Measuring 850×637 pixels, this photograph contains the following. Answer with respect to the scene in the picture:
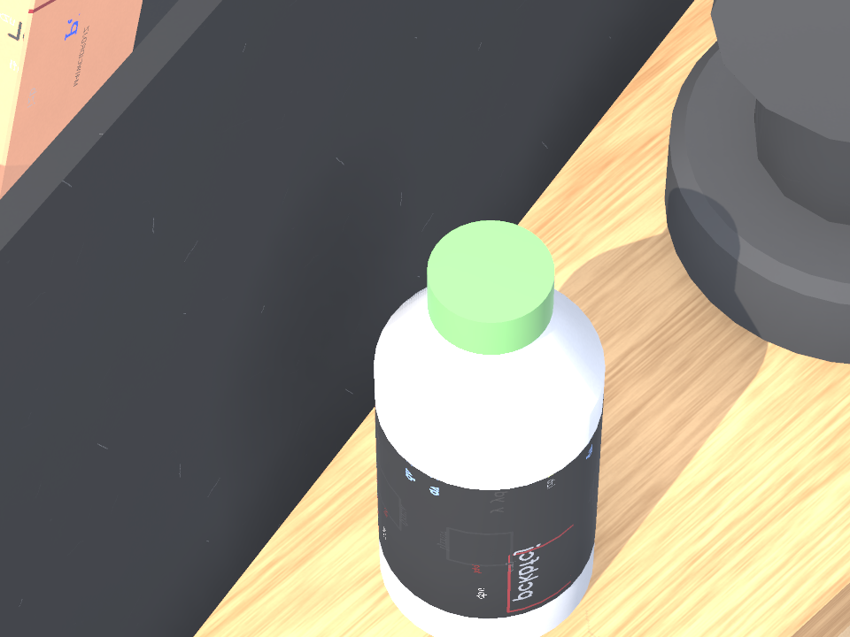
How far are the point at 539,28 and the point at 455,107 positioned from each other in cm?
4.3

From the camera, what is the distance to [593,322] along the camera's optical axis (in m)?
1.002

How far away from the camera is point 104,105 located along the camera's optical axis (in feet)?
2.508

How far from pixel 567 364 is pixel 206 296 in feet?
0.294

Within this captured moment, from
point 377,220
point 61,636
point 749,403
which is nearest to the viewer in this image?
point 61,636

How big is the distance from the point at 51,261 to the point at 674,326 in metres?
0.277

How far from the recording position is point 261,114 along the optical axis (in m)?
0.828

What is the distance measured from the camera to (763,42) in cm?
90.4

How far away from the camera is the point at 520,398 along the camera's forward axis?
0.865 m

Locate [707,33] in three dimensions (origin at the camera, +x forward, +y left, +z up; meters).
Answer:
(1.062, -0.082, 0.083)

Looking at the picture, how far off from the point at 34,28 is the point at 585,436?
16.6 centimetres

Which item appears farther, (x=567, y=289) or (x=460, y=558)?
(x=567, y=289)

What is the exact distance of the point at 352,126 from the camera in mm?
880

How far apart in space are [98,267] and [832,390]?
0.271 meters

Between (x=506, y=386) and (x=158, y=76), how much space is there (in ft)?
0.450

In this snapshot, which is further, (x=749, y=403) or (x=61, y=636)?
(x=749, y=403)

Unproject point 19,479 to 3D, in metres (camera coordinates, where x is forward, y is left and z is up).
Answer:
(0.803, 0.089, -0.035)

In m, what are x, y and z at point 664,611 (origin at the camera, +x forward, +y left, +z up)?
(0.948, -0.062, -0.076)

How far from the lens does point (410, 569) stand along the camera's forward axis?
92.5cm

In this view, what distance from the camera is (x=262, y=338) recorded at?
891 mm

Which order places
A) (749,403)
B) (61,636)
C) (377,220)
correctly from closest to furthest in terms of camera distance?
(61,636) < (377,220) < (749,403)

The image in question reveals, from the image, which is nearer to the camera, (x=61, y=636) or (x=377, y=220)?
(x=61, y=636)

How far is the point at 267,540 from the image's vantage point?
960 mm
